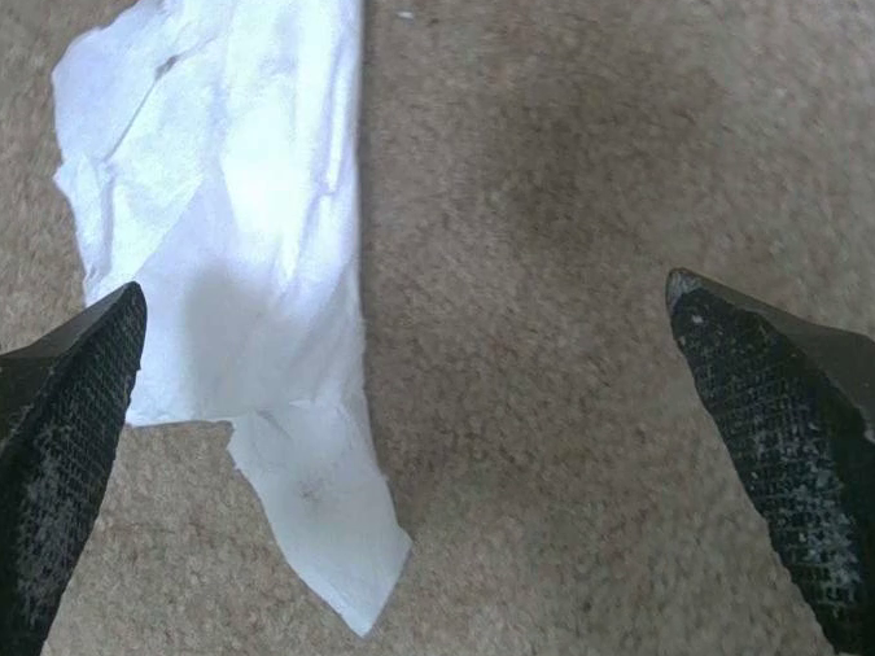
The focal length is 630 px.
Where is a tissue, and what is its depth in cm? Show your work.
Pixel: (241, 195)
Edge pixels: (79, 252), (360, 232)
Size in pixels = sqrt((360 - 79)^2 + (252 - 232)^2) = 282 px
Actual size ≈ 7.3 cm
Depth = focal length * actual size / size in pixels = 630 * 7.3 / 282 = 16.3 cm
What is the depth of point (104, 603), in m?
0.167
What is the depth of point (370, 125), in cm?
16.1
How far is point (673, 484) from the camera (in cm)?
15.9
